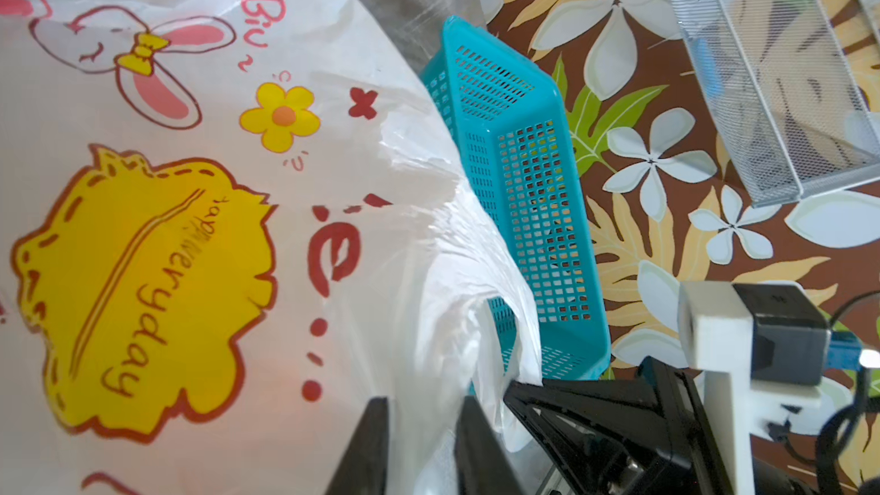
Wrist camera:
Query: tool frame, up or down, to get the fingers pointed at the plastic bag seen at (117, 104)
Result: up
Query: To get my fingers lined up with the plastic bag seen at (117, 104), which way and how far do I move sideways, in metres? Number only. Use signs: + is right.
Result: -0.129
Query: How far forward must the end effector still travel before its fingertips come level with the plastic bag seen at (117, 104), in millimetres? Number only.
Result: 101
